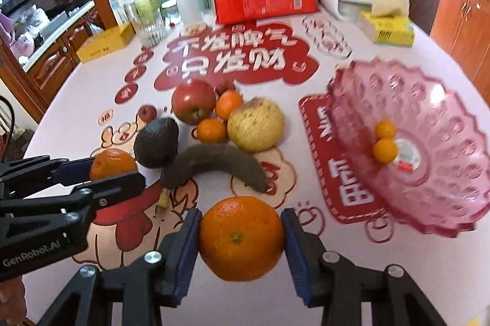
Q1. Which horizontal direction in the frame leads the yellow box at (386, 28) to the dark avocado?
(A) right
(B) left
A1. B

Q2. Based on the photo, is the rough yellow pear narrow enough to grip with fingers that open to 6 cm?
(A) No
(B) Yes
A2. A

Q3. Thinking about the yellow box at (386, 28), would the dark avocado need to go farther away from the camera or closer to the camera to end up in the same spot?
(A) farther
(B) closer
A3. A

